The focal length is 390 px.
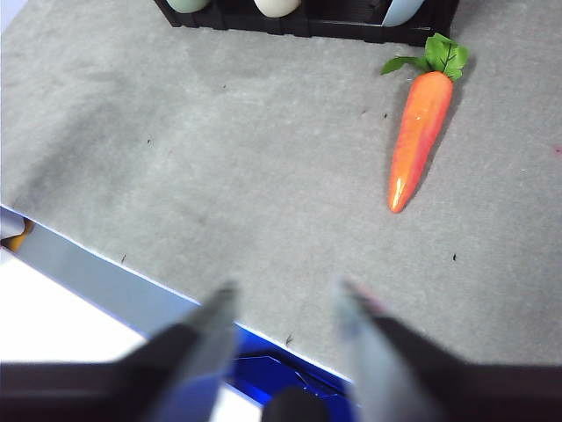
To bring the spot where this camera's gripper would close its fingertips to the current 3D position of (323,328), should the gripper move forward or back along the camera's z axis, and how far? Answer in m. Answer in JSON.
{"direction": "forward", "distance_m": 0.219}

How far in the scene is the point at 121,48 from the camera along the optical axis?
612mm

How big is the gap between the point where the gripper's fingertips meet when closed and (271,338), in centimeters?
24.8

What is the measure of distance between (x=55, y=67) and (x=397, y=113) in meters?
0.561

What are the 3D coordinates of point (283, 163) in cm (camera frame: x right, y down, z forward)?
(-0.5, -5.1, 43.4)

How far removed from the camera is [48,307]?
0.461 meters

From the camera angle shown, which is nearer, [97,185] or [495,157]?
[495,157]

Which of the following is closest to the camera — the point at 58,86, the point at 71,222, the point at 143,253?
the point at 143,253

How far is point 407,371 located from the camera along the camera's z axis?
7.6 cm

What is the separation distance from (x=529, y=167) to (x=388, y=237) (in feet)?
0.447

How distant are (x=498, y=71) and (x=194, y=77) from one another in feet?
1.197

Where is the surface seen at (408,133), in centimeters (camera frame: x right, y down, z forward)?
(11.3, -7.2, 37.2)

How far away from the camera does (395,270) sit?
353 millimetres

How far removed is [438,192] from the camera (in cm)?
36.8

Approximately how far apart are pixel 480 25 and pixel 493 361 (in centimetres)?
33.8

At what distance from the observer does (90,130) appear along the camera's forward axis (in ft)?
1.827

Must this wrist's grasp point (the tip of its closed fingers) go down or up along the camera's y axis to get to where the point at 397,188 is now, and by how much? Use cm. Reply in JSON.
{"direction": "up", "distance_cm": 4.5}

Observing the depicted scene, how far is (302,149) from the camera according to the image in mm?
433

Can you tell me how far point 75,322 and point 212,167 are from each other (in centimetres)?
22.9

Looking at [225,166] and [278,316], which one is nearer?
[278,316]

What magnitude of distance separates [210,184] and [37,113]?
358mm

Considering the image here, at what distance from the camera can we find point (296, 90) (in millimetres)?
468

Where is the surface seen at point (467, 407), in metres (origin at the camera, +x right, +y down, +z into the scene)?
(0.025, 0.027, 0.055)

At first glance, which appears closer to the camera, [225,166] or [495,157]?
[495,157]

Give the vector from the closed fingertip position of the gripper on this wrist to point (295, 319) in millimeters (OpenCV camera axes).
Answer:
(7, 75, 230)

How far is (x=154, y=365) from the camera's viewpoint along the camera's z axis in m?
0.066

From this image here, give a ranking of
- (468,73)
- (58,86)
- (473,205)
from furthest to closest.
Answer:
(58,86)
(468,73)
(473,205)
